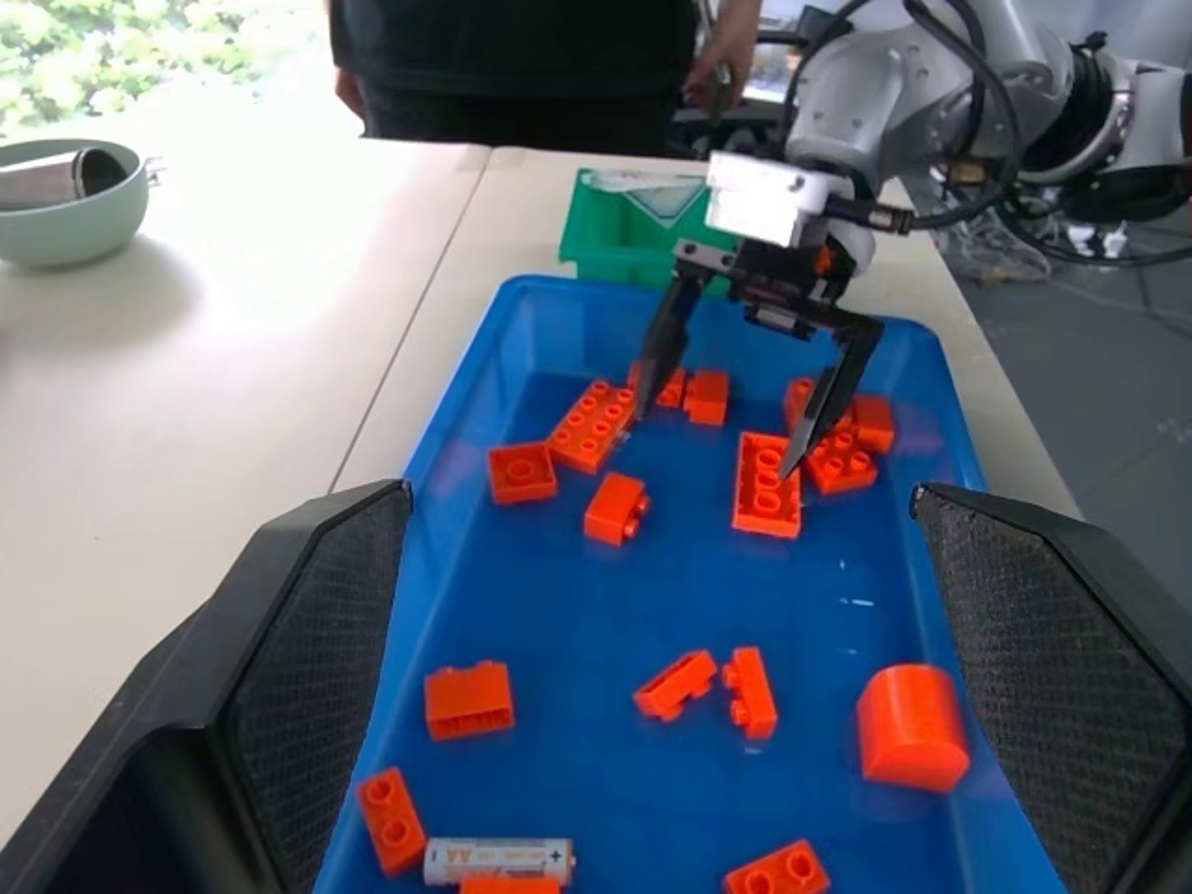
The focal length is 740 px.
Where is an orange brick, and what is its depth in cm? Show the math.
Position in the image: (470, 703)
Endpoints: (426, 707), (511, 693)
Size in pixels = sqrt((511 - 426)^2 + (707 - 693)^2) = 86 px
Real size ≈ 2.9 cm
Depth = focal length * real size / size in pixels = 740 * 2.9 / 86 = 25.0 cm
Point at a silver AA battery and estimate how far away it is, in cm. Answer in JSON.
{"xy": [64, 177], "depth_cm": 50.4}
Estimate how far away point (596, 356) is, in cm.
40.6
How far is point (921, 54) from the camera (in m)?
0.298
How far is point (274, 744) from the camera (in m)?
0.063
